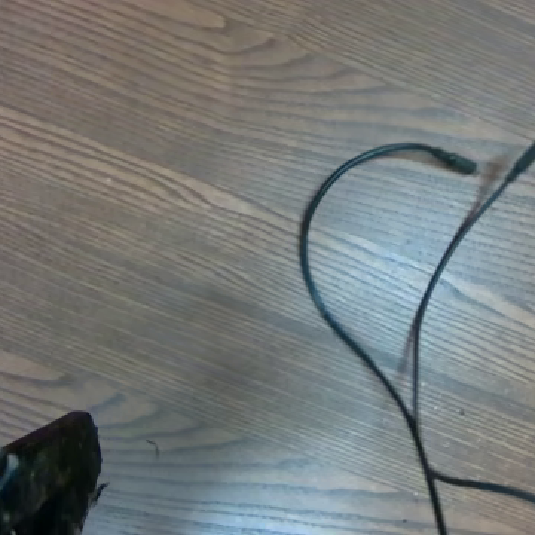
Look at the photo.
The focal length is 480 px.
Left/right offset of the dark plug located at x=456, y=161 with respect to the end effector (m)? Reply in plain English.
Looks like 0.091 m to the right.

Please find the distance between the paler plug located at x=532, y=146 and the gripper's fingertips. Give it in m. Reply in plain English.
Around 0.345 m, I'd say.

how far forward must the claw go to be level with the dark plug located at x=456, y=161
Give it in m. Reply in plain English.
0.297 m in the pointing direction.

